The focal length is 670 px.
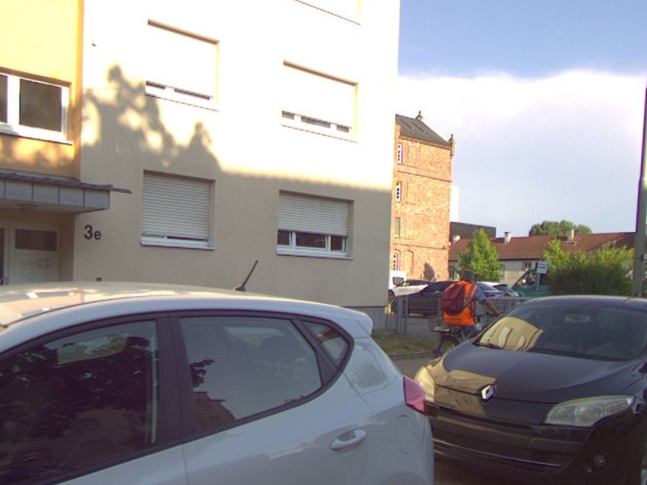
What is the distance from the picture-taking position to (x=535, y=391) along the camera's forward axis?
506cm

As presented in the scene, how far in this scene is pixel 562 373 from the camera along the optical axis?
525cm

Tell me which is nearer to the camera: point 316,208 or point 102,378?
point 102,378

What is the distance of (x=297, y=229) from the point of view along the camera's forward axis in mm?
15685

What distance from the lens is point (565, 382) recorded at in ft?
16.7

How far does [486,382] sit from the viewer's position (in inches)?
208

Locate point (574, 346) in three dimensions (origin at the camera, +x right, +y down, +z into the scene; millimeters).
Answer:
(2031, 838, 5913)

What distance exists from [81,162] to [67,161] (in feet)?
1.05

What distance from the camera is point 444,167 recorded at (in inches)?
3192

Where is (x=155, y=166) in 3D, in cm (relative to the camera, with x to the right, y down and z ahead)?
(-324, -141, 1276)

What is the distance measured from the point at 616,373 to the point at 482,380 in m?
0.90

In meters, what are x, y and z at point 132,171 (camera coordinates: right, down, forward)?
(-3.59, -1.29, 12.39)

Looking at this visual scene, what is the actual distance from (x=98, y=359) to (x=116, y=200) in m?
9.27

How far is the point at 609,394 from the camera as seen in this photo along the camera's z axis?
16.4 ft

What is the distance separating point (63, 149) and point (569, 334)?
8.77 meters

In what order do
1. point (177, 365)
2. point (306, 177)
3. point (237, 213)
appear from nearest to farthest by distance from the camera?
point (177, 365), point (237, 213), point (306, 177)

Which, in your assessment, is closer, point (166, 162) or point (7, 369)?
point (7, 369)

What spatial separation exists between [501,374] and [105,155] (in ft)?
29.1

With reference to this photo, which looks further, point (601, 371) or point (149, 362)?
point (601, 371)

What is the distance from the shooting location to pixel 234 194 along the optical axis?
1415 centimetres

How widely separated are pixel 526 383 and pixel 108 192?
808 centimetres

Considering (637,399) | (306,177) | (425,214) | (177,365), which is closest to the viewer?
(177,365)

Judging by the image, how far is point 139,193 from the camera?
41.0ft
